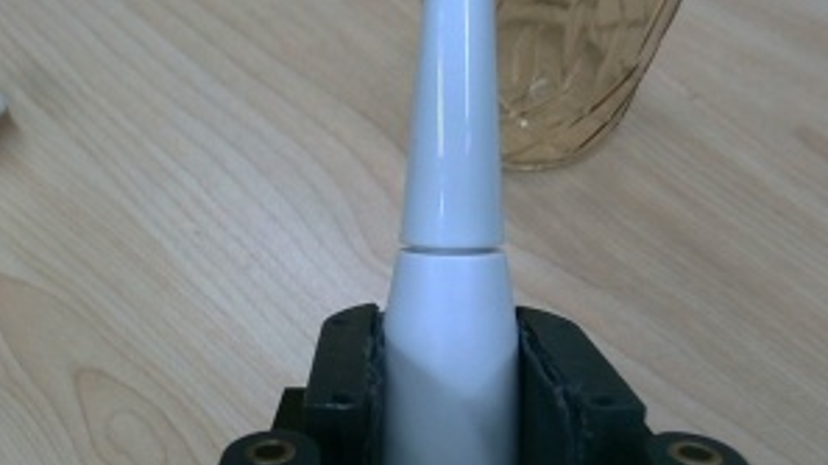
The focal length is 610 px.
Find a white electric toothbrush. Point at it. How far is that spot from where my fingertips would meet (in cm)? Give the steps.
Where the fingertips would meet: pixel (439, 363), depth ≈ 11.2 cm
White electric toothbrush: pixel (447, 444), depth ≈ 9.1 cm
Ahead = object depth - fingertip depth = 9.1 - 11.2 = -2.1 cm
Right of the fingertips ≈ 0.0 cm
Down from the fingertips ≈ 1.1 cm
Distance = sqrt(ahead^2 + right^2 + down^2) = sqrt((-2.1)^2 + 0.0^2 + 1.1^2) = 2.4 cm
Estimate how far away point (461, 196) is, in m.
0.090
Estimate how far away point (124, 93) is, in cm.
23.3
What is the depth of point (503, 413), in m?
0.093
